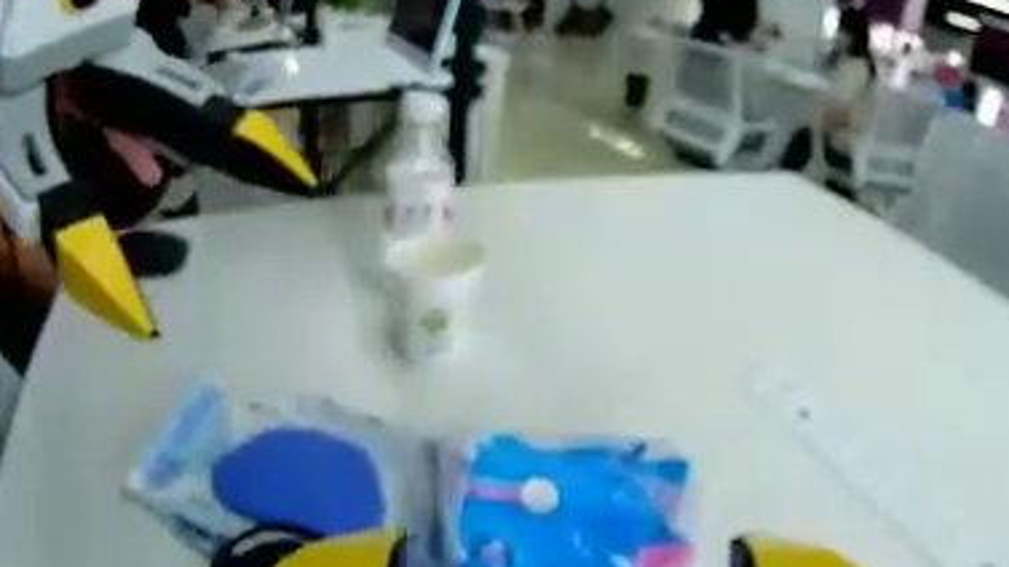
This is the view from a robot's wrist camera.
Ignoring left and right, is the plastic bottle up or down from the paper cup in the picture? up
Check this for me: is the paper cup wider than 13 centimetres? no
